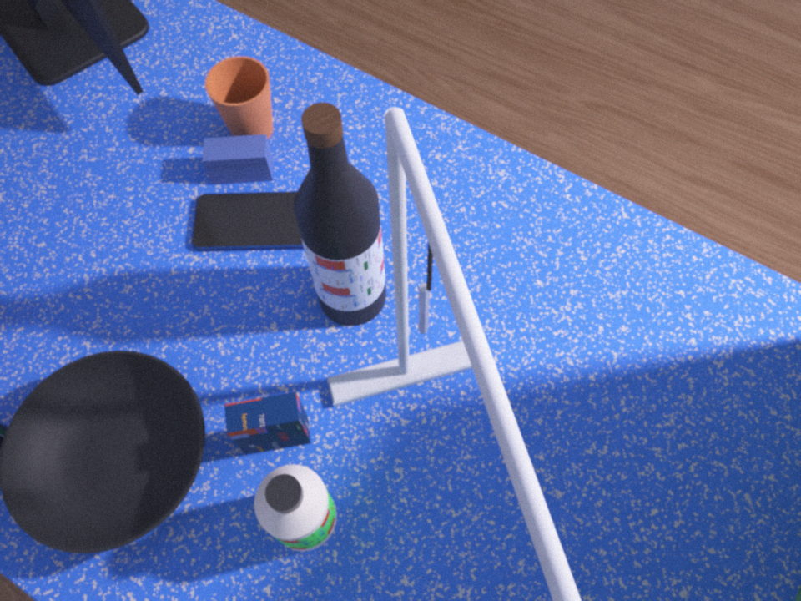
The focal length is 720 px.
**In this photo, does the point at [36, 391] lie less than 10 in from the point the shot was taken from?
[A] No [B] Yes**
A

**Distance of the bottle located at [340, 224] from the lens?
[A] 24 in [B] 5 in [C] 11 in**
A

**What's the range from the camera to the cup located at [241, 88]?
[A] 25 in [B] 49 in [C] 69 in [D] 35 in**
D

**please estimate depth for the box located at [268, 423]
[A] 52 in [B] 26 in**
B

